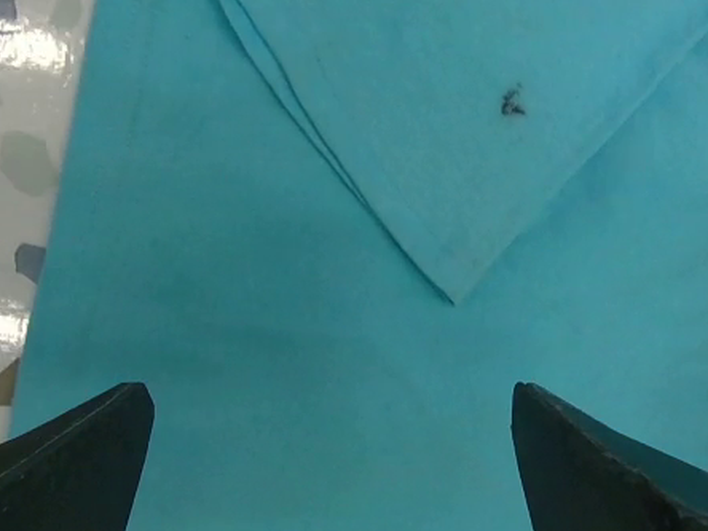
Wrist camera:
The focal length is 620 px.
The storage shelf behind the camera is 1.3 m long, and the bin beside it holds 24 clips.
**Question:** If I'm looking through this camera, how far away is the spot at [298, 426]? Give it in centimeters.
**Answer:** about 23.1cm

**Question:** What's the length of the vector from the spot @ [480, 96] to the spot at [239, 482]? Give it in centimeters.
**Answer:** about 16.9cm

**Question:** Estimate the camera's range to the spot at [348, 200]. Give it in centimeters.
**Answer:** about 22.4cm

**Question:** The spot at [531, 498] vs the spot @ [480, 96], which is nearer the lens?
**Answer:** the spot at [531, 498]

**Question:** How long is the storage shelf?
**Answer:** The storage shelf is 1.3 m long.

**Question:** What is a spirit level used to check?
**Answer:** A spirit level is used to check whether a surface is perfectly horizontal or vertical.

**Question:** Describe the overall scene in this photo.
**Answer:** Turquoise fabric fills most of the view, with a folded, pointed corner lying on top and a small dark mark on it. Two dark gripper fingers reach in from the bottom corners. A strip of pale, shiny surface with grey and brown patches shows along the left edge.

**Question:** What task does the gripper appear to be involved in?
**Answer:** Folding or handling cloth

